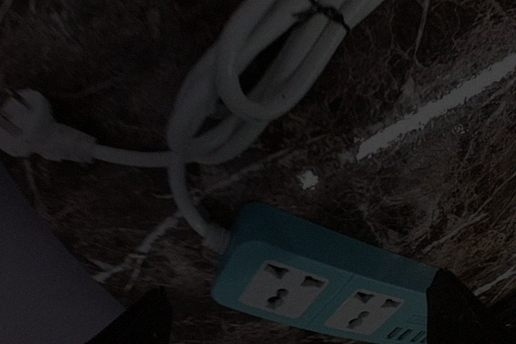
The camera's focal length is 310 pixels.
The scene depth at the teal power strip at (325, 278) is 134 millimeters.
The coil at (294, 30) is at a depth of 99 millimeters.
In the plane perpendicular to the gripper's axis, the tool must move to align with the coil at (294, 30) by 3 millimeters right and 80 millimeters up.
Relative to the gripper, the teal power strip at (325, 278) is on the right.
